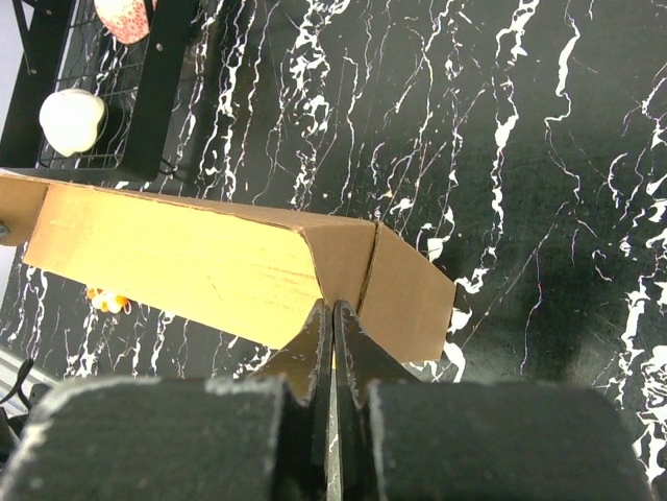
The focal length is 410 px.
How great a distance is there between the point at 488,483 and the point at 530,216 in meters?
0.32

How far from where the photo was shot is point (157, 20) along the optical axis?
46.2cm

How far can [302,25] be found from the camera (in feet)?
1.47

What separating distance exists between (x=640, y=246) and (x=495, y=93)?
162 mm

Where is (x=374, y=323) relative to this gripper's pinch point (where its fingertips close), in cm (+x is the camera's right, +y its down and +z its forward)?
(1.8, 1.1, 3.1)

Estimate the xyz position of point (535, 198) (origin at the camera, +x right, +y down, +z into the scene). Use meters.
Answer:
(0.152, -0.043, 0.313)

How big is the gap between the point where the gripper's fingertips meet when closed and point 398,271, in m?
0.06

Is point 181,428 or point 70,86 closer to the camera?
point 181,428

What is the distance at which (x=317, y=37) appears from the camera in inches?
17.16

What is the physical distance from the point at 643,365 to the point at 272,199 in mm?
343

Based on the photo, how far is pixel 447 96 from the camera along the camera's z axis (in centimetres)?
35.8

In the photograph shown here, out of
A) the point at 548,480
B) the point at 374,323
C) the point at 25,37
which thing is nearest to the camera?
the point at 548,480

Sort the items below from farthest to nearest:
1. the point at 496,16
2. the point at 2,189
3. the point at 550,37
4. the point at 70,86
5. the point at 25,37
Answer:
1. the point at 70,86
2. the point at 25,37
3. the point at 496,16
4. the point at 550,37
5. the point at 2,189

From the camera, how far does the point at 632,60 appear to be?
0.972ft

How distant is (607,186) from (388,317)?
8.35 inches

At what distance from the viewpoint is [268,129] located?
0.45 metres

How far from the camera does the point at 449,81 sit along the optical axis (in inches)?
14.14

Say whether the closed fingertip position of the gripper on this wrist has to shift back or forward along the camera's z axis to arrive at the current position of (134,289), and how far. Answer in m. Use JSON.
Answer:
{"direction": "forward", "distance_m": 0.073}

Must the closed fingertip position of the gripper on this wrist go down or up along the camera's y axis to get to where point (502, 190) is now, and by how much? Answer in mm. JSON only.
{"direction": "up", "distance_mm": 71}

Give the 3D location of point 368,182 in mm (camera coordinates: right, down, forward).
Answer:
(29, -68, 381)

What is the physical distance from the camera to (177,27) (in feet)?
1.61

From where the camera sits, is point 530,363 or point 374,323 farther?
point 530,363

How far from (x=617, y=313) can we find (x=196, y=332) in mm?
393

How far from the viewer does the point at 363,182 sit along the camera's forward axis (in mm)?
384

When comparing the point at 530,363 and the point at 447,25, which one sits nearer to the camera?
the point at 530,363

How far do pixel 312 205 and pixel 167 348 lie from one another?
0.24m

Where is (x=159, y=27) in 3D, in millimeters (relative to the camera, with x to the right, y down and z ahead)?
(-205, -262, 467)
